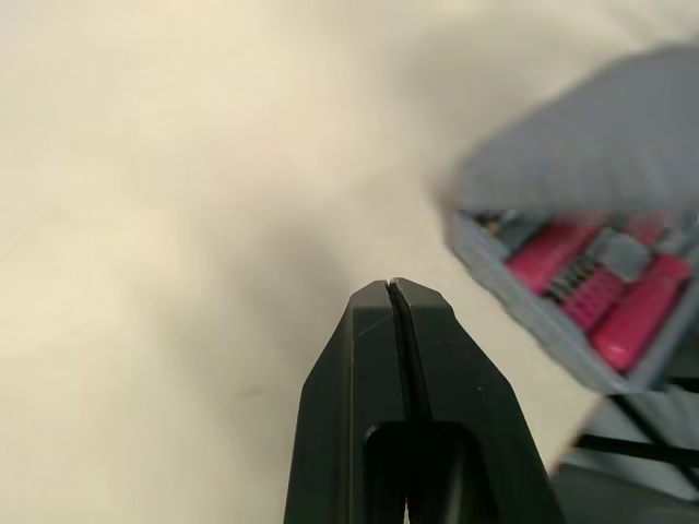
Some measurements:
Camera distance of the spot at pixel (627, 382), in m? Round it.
0.20 m
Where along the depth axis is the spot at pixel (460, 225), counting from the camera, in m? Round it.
0.21 m
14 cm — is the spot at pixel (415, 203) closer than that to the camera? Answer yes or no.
no
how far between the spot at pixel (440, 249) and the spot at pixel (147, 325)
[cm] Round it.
14 cm
